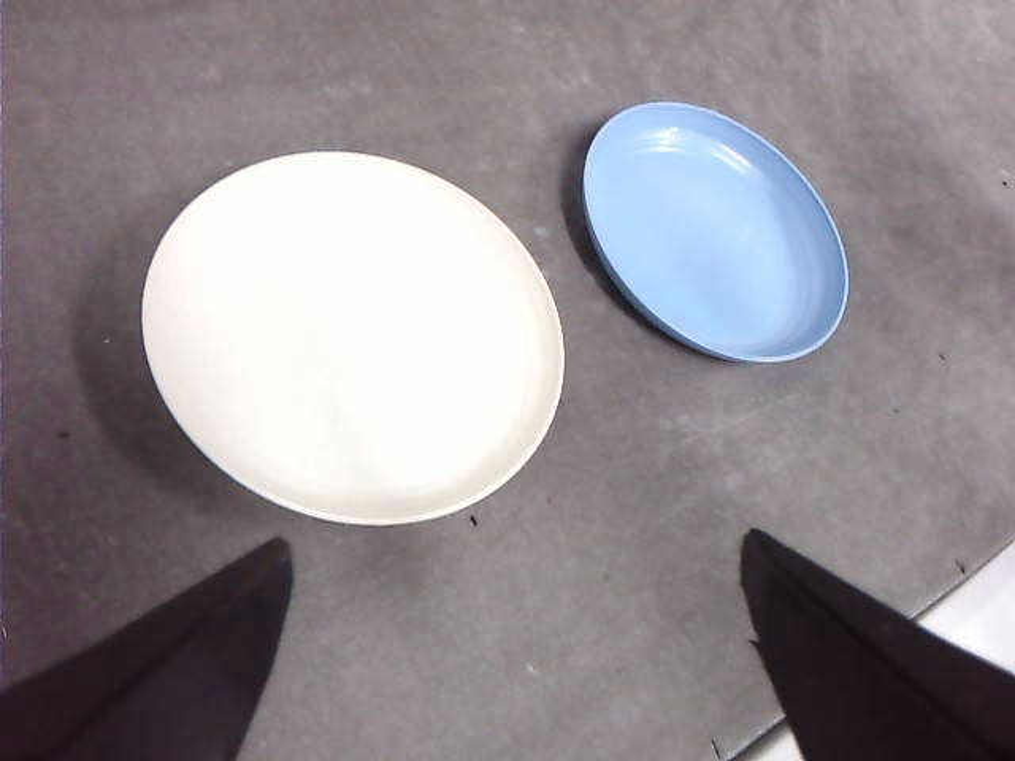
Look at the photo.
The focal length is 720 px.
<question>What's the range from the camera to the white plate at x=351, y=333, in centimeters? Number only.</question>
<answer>37.2</answer>
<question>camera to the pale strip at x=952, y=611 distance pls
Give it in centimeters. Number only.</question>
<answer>44.1</answer>
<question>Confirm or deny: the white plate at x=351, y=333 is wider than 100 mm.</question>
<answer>yep</answer>
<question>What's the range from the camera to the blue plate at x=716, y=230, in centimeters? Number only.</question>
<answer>50.5</answer>
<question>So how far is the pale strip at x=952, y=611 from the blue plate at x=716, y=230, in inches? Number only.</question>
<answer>11.2</answer>
